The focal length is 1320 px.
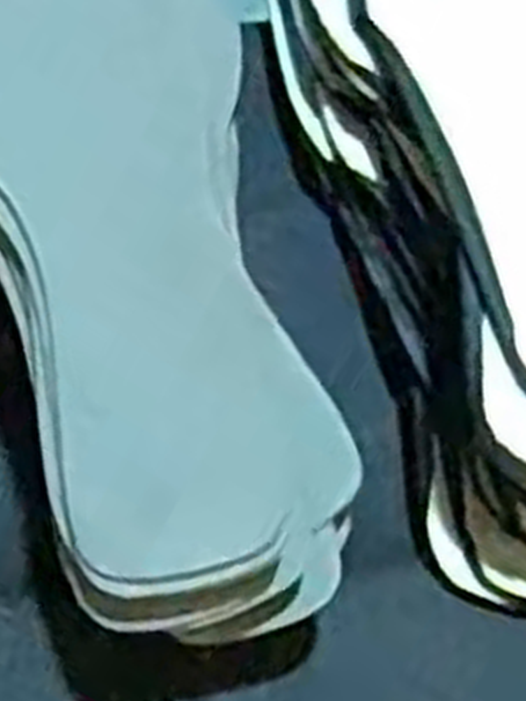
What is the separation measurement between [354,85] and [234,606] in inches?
7.92

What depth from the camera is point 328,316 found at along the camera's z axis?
484 millimetres

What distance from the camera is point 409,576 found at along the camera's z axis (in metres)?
0.437

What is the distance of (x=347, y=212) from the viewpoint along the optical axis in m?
0.487

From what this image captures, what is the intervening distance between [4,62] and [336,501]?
0.161 m

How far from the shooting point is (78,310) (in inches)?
15.05

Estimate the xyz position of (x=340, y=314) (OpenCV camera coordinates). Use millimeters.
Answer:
(28, -12, 485)

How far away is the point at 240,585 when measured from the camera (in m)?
0.344

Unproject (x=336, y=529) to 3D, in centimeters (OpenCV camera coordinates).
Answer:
(2.2, 5.3, 39.1)

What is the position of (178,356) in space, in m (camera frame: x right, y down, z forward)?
(-0.025, 0.002, 0.387)

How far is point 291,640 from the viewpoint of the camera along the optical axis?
1.377 ft

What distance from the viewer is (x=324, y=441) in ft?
1.267

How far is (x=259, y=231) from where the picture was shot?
49.2cm

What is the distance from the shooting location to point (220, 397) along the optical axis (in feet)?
1.259

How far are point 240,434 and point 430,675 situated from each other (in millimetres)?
108

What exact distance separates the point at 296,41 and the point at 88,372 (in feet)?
0.590

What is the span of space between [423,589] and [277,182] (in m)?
0.164

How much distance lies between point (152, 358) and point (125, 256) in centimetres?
3.3
